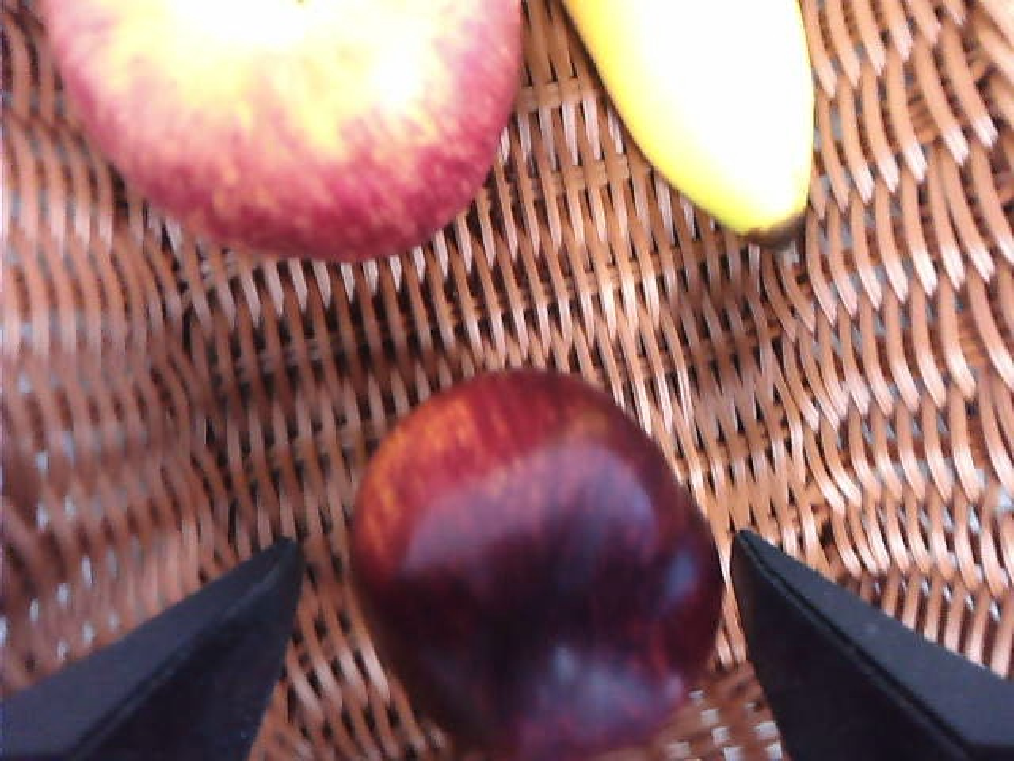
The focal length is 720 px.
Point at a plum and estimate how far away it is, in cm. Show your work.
Position in the image: (529, 554)
Edges: (386, 666), (675, 480)
Span in the image = √((675 − 386)² + (666 − 480)²) = 344 px
Real span ≈ 5.2 cm
Distance = focal length × real span / span in the image = 720 × 5.2 / 344 = 10.9 cm
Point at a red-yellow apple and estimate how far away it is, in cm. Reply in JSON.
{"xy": [285, 111], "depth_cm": 9.4}
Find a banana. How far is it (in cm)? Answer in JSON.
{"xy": [697, 95], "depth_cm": 13.0}
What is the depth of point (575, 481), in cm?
10.2
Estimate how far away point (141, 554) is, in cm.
13.5
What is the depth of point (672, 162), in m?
0.14
